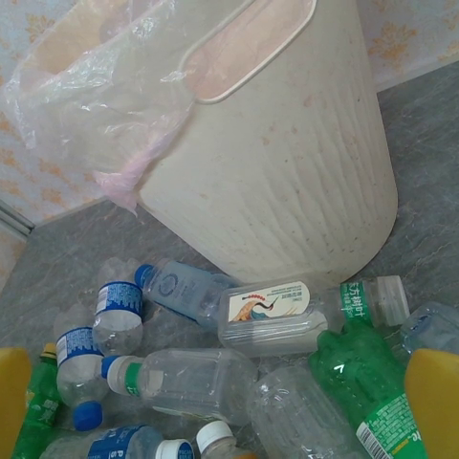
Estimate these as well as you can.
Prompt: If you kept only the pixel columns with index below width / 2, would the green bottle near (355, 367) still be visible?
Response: No.

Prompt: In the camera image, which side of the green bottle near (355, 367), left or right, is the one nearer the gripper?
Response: Left.

